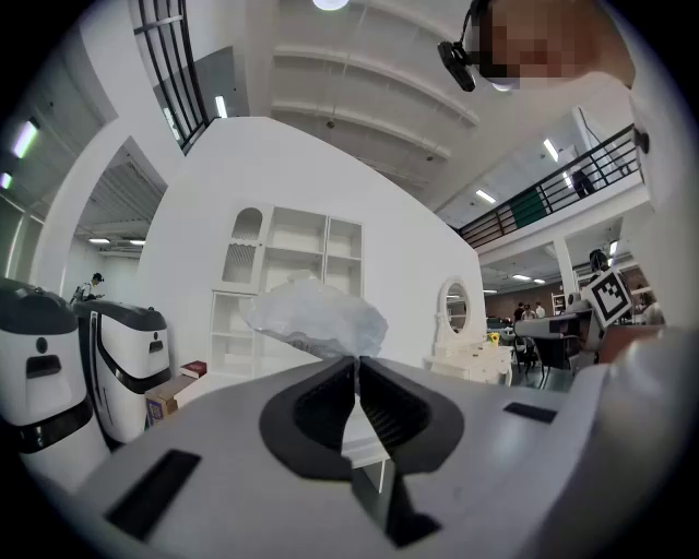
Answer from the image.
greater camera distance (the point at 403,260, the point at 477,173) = point at 477,173
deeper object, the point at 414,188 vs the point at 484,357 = point at 414,188
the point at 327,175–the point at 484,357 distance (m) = 2.41
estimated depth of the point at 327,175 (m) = 1.59
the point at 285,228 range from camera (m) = 1.30
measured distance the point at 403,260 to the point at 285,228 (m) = 1.15
